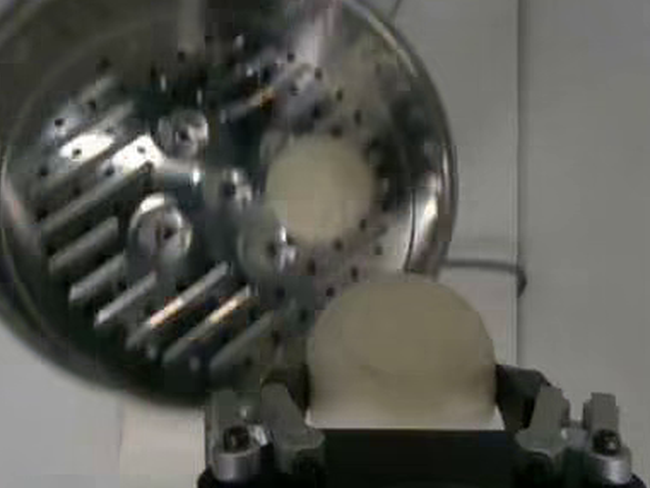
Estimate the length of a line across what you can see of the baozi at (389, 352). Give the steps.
Physical span: about 7.7 cm
Edge pixels: (307, 352), (493, 352)
Span in pixels = 493 - 307 = 186 px
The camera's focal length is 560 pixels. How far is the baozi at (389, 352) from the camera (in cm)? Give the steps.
Distance from the camera = focal length * physical span / span in pixels = 560 * 7.7 / 186 = 23.2 cm
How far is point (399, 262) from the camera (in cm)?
42.3
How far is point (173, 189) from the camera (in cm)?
39.5
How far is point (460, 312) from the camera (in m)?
0.237
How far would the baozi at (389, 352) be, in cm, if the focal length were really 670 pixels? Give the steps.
Distance from the camera = focal length * physical span / span in pixels = 670 * 7.7 / 186 = 27.7 cm
